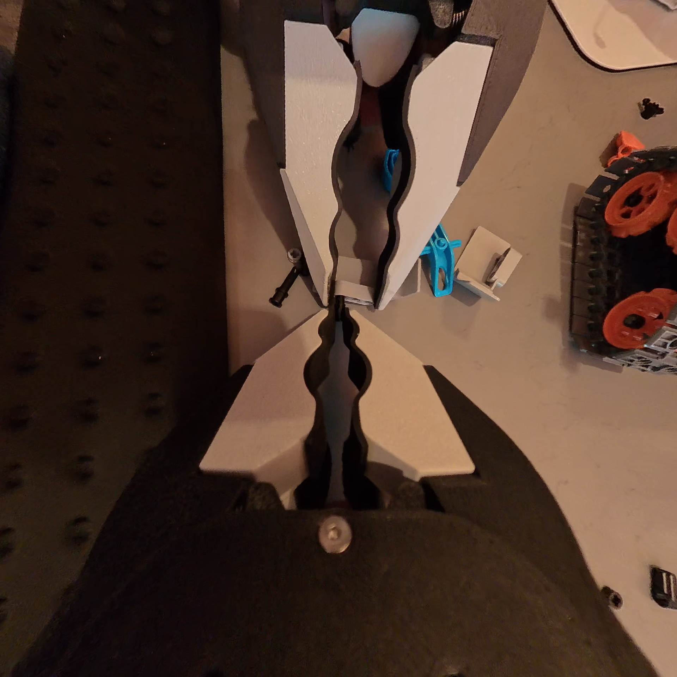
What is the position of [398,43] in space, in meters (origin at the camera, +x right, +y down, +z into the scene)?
(0.023, -0.110, 0.106)

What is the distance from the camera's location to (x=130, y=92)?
146 mm

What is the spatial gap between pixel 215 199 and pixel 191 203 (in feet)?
0.051

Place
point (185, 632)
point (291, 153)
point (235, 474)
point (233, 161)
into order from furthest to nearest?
1. point (233, 161)
2. point (291, 153)
3. point (235, 474)
4. point (185, 632)

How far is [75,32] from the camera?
14.9cm

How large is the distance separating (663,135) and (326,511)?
36.7cm

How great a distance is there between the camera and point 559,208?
19.5 cm

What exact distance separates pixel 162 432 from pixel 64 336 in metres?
0.058

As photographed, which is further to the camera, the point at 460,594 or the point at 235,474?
the point at 235,474

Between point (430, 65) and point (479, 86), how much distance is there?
0.019m

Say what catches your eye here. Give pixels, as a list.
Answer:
- short black pin (339, 304)

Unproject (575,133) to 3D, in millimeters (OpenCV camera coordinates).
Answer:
(178, -153, 213)

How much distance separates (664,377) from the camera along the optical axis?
17.6 centimetres

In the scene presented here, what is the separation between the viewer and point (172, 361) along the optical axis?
0.401ft

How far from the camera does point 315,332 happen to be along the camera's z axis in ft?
0.363

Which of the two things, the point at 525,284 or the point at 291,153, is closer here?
the point at 291,153

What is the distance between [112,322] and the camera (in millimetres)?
122

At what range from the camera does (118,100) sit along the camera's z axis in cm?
14.4
